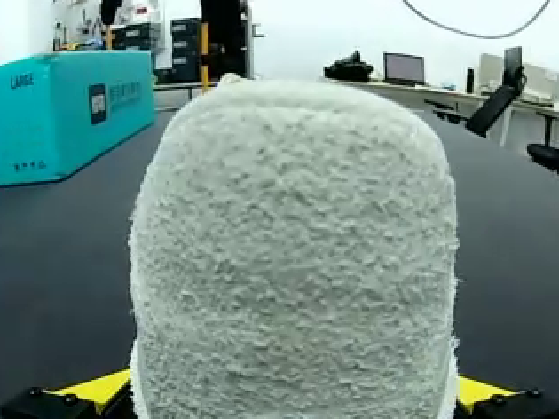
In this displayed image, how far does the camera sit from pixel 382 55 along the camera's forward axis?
2978mm

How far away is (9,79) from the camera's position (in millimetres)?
344

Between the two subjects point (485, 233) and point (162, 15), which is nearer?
point (485, 233)

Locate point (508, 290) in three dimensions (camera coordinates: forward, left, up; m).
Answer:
(0.201, -0.145, -0.049)

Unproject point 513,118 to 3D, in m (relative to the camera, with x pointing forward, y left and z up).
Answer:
(3.026, -2.237, 0.914)

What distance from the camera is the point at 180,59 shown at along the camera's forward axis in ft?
8.69

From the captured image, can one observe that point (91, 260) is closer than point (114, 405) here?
No

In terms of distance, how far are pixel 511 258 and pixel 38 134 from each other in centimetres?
49.7

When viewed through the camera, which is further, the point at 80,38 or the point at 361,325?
the point at 80,38

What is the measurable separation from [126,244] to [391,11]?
130.58 inches

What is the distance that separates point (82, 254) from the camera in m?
0.24

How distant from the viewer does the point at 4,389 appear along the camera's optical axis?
0.12m

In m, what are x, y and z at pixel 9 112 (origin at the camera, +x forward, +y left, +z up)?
(0.360, 0.328, 0.123)

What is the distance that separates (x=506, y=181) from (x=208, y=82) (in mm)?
2359

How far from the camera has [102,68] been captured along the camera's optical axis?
0.48 meters

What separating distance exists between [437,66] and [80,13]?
3329mm

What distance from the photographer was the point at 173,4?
2.84 m

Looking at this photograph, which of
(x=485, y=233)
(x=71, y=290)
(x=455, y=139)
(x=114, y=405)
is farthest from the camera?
(x=455, y=139)

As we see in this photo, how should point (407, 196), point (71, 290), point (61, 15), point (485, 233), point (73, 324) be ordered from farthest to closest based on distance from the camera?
point (61, 15) → point (485, 233) → point (71, 290) → point (73, 324) → point (407, 196)

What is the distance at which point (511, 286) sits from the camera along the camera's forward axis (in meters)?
0.20

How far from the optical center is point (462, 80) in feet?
9.75

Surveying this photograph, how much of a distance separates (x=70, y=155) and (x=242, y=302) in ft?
1.49

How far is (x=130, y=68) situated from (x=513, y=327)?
66.3cm
